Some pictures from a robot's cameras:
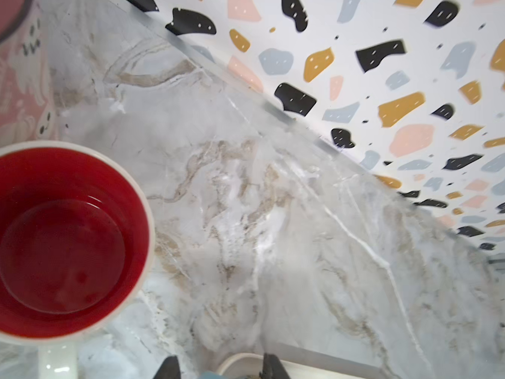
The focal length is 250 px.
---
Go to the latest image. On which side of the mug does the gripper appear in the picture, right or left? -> right
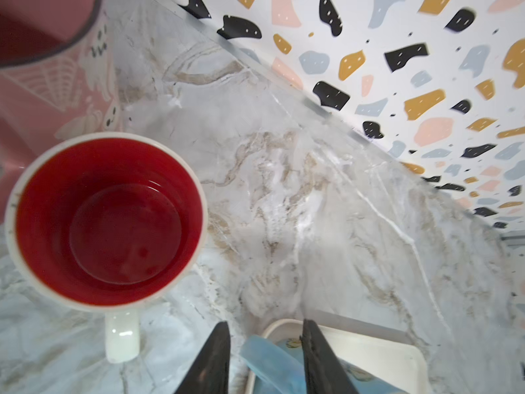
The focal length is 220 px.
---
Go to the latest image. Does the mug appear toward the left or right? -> left
